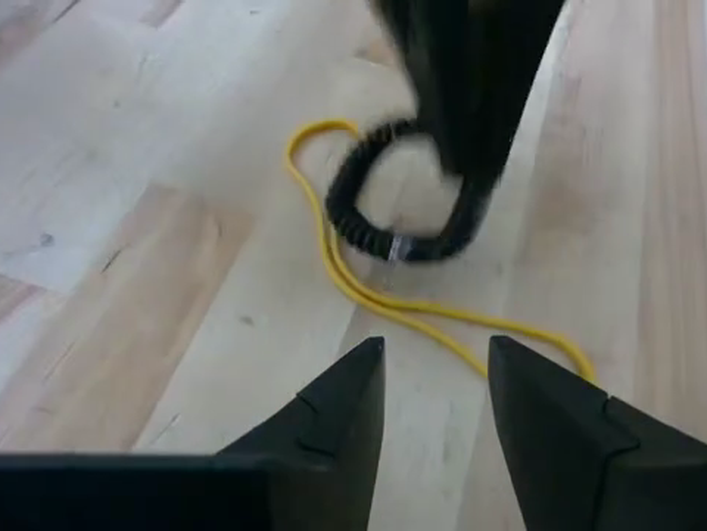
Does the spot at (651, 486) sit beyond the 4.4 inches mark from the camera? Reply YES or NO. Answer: NO
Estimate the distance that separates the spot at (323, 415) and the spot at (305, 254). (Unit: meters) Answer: Approx. 0.096 meters
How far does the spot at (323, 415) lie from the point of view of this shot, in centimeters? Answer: Approx. 6.8 centimeters
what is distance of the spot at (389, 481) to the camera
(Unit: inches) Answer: Approx. 4.7 inches
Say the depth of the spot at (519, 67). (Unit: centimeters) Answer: Approx. 11.9 centimeters
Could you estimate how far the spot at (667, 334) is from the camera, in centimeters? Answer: Approx. 13.4 centimeters
